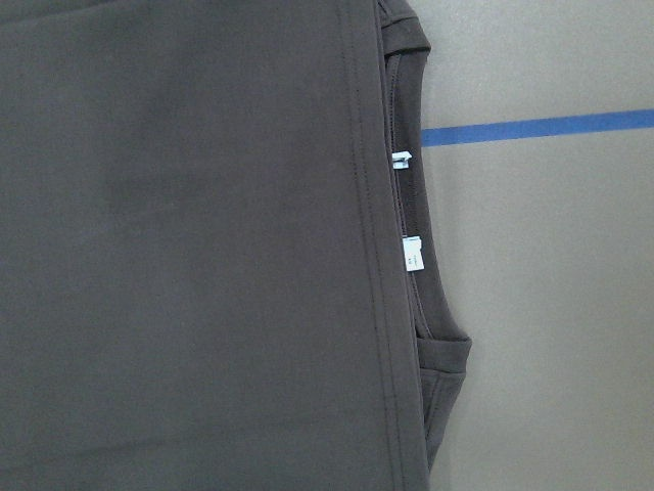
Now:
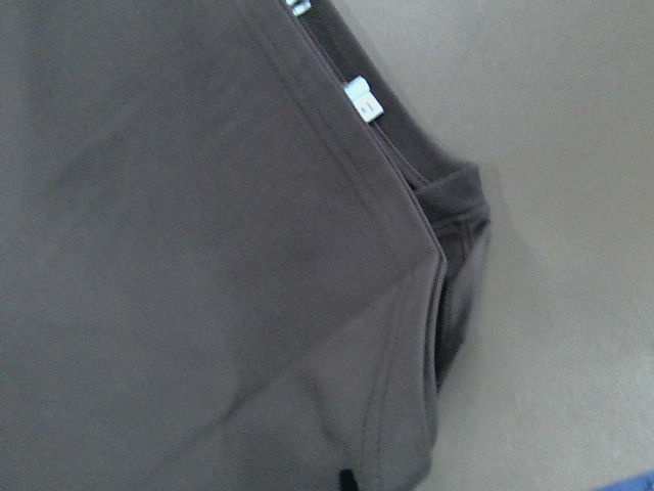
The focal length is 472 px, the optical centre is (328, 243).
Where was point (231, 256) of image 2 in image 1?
out of view
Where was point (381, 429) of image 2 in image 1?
out of view
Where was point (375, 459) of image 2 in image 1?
out of view
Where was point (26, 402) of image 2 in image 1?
out of view
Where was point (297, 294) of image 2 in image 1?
out of view
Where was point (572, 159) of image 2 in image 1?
out of view
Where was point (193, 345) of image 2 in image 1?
out of view
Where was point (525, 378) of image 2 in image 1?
out of view
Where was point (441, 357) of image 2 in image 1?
out of view
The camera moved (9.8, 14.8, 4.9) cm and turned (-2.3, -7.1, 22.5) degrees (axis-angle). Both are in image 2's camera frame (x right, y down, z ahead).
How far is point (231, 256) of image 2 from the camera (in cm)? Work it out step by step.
In image 1: out of view, so can't triangulate
Estimated depth: about 25.9 cm
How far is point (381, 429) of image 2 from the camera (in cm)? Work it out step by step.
In image 1: out of view, so can't triangulate
Estimated depth: about 21.7 cm
